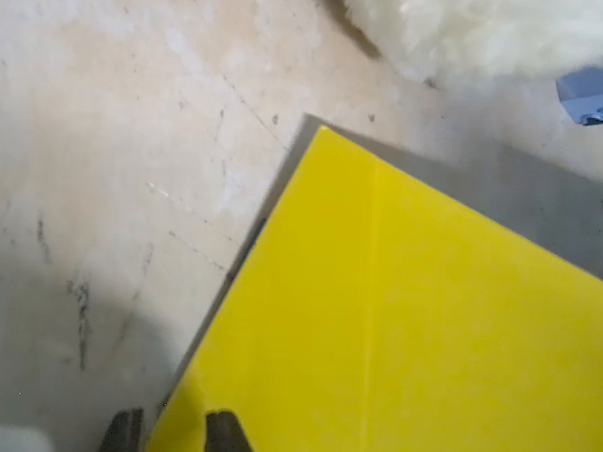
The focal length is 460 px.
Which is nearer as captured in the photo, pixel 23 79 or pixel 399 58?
pixel 23 79

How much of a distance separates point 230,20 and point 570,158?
23.5 centimetres

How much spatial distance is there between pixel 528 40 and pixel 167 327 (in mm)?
99

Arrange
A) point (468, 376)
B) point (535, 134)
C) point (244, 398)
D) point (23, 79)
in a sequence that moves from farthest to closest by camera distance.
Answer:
point (535, 134), point (468, 376), point (244, 398), point (23, 79)

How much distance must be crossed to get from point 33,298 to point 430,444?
9.3cm

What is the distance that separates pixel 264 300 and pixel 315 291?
0.54 inches

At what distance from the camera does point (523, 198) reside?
245mm

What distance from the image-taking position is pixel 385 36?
12.9 centimetres

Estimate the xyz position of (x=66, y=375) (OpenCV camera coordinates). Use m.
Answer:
(-0.046, 0.028, 0.087)

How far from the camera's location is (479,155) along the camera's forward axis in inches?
8.49

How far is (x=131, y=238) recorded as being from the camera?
9.7 cm

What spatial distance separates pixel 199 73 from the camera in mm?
110

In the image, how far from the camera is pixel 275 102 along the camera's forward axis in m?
0.13

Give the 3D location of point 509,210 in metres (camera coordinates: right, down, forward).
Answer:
(0.087, -0.008, 0.235)

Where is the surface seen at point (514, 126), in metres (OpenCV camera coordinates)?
(0.093, -0.045, 0.243)

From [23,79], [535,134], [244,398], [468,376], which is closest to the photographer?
[23,79]

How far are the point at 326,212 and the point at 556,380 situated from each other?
2.71 inches

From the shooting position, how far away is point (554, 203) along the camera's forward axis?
27.1 centimetres

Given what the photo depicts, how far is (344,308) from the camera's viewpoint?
0.409 feet

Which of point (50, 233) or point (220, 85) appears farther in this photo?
point (220, 85)

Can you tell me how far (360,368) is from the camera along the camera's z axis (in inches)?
4.76

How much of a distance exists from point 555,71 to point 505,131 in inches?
4.40

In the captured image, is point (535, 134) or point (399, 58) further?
point (535, 134)
